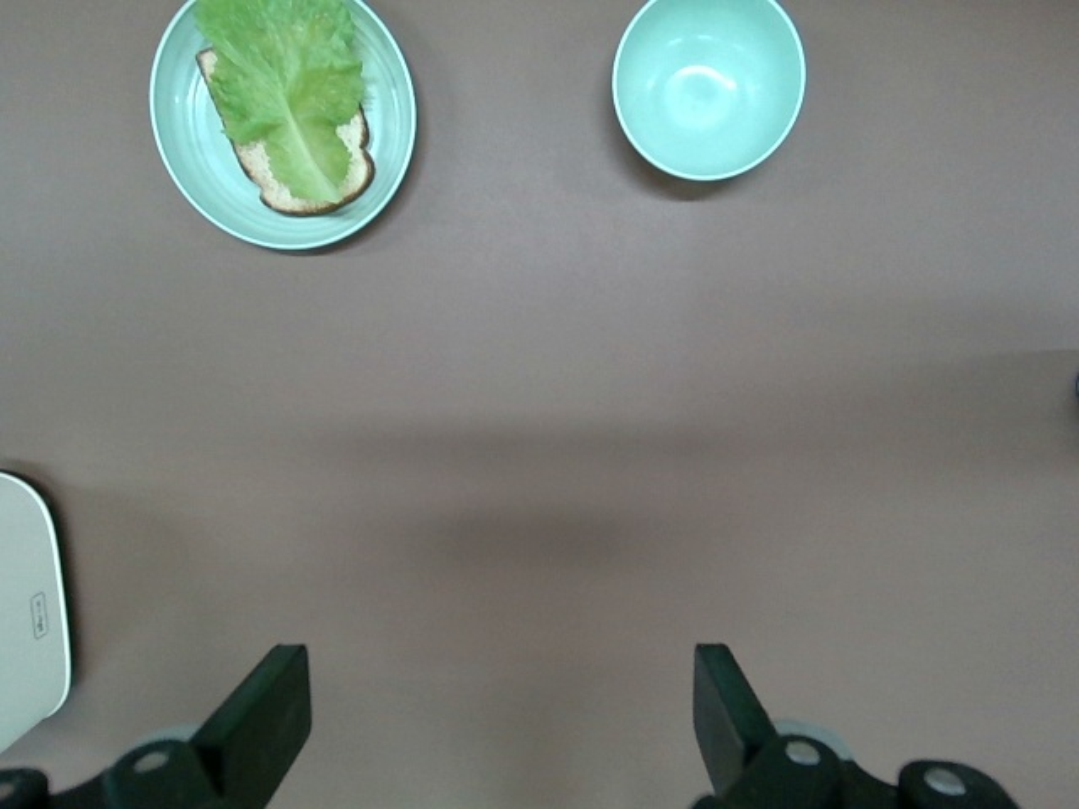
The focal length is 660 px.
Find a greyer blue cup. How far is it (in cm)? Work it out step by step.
Pixel: (710, 71)
Endpoints: (612, 90), (803, 90)
Size in the image = 803 - 612 = 191 px
True size ≈ 13.4 cm
Distance from the camera = focal length × true size / size in the image = 660 × 13.4 / 191 = 46.3 cm
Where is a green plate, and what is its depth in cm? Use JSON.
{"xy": [193, 144], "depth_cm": 50.4}
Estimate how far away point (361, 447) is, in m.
0.558
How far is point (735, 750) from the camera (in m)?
0.115
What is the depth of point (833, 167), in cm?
51.6
